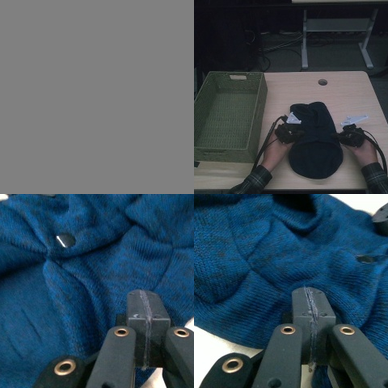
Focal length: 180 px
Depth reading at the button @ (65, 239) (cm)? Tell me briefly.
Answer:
16.3 cm, roughly.
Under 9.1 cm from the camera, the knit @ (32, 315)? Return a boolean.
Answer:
False
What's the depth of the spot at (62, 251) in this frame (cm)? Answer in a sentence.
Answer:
It's 15.8 cm away.
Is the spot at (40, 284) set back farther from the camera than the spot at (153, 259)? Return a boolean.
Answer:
True
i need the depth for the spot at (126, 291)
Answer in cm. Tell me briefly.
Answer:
Looks like 12.6 cm.
